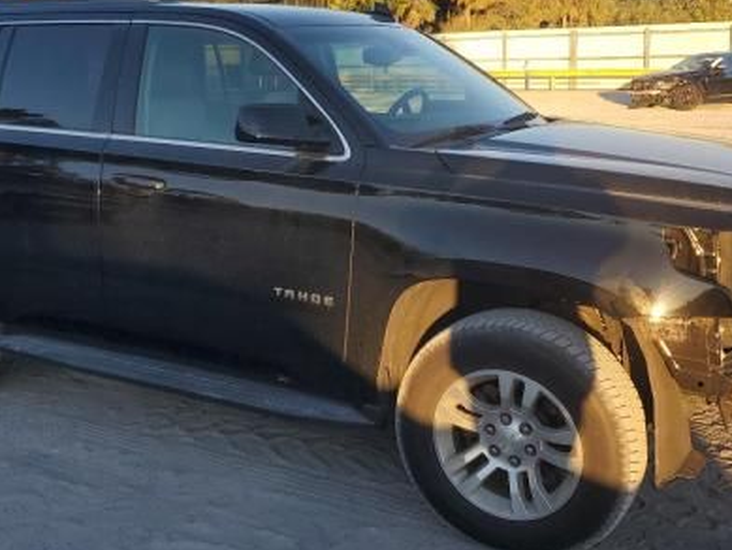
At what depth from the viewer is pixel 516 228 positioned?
3.42m

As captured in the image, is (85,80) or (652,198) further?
(85,80)

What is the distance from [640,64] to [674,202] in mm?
35133

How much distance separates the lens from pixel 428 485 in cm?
371

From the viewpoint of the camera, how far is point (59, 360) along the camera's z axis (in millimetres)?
4526

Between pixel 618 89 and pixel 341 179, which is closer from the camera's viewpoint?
pixel 341 179

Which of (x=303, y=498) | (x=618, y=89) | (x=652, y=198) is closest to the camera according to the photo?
(x=652, y=198)

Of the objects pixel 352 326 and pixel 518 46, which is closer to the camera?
pixel 352 326

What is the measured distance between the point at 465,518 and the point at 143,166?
6.51 ft

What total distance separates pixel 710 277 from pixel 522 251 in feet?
2.03

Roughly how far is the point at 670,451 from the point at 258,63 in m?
2.23

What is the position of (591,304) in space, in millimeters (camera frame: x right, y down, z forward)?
(767, 97, 3351)

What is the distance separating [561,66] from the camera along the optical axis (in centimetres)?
3842

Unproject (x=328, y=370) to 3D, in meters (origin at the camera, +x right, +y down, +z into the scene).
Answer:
(-0.15, 0.38, 3.90)

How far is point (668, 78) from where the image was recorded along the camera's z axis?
25276 millimetres

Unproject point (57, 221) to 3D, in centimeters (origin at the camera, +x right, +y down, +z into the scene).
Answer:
(-143, -25, 445)

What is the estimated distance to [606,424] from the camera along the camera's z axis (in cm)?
335

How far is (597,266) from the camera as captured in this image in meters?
3.29

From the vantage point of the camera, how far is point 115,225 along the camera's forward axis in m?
4.28

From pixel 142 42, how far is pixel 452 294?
1876 mm

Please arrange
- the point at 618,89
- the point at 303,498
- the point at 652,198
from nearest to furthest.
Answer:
the point at 652,198
the point at 303,498
the point at 618,89

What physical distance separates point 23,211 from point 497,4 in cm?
5238

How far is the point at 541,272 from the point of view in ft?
11.1
